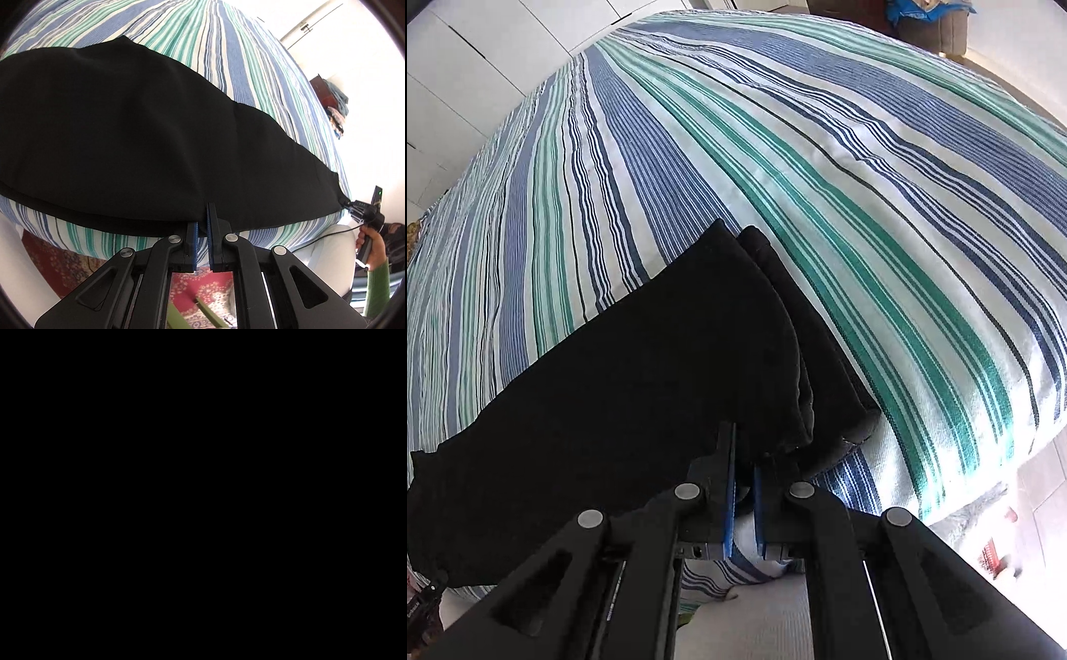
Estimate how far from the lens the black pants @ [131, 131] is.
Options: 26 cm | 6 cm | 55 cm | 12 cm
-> 12 cm
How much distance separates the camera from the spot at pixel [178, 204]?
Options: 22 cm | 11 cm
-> 11 cm
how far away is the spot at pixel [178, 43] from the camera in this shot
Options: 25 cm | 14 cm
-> 25 cm
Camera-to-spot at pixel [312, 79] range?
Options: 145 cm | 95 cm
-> 145 cm
